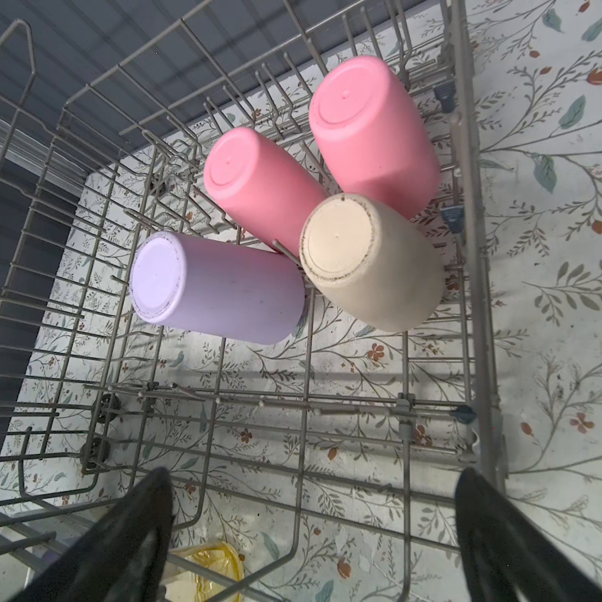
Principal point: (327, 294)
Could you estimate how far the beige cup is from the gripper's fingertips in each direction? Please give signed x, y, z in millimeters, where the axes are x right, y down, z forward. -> (30, -67, 82)
